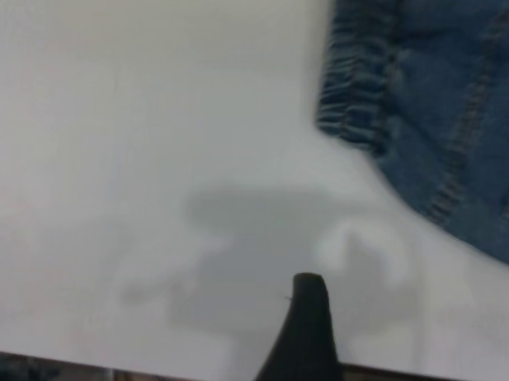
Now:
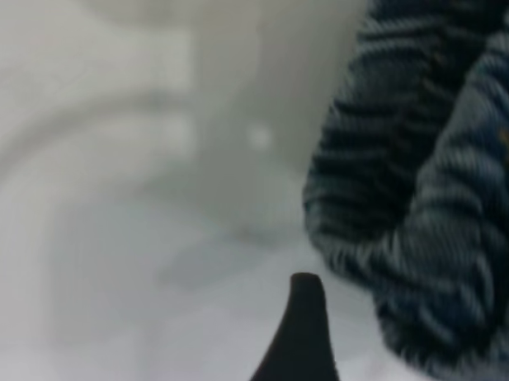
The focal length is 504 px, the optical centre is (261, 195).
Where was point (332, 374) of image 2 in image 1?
on the gripper
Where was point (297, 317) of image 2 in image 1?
on the gripper
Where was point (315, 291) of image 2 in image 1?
on the gripper
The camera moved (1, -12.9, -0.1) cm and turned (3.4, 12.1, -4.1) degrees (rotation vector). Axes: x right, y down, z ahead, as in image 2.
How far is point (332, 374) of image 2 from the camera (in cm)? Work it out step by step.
Same point in image 1: it moves with the camera, so can't triangulate
Estimated depth ≈ 8.2 cm
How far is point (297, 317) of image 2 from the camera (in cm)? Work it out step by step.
Same point in image 1: it moves with the camera, so can't triangulate
Estimated depth ≈ 10.2 cm
